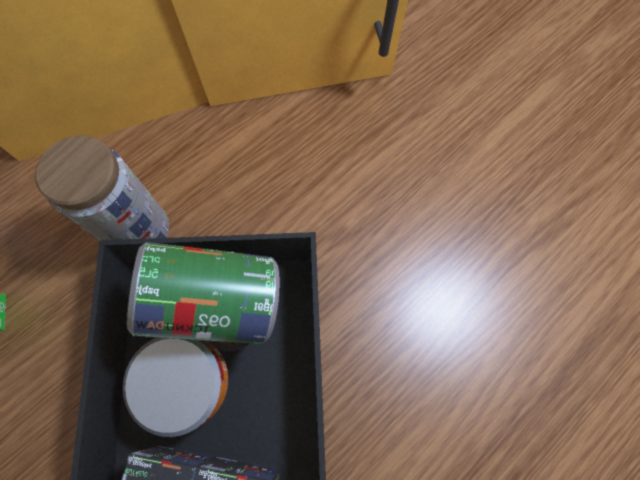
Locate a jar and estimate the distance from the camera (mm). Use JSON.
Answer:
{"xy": [98, 191], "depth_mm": 366}

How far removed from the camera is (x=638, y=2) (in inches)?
24.34

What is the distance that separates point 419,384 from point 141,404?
0.847ft

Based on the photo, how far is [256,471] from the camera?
1.293 ft

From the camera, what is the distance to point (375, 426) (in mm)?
444

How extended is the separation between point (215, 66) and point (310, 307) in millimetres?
278

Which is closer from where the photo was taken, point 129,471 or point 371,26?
point 129,471

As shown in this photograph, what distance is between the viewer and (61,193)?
0.36m

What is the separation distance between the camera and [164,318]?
0.34 meters

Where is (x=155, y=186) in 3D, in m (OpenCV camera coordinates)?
(-0.188, -0.061, 0.527)

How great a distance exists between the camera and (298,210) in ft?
1.70

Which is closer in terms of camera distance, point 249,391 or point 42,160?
point 42,160

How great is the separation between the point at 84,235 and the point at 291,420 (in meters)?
0.30

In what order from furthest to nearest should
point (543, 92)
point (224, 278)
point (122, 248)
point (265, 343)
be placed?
point (543, 92) > point (265, 343) > point (122, 248) > point (224, 278)

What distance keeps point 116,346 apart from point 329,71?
380mm

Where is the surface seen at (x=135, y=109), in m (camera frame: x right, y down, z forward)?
(-0.212, -0.150, 0.530)

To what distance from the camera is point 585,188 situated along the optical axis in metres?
0.53

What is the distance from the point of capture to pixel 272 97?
56.7 cm
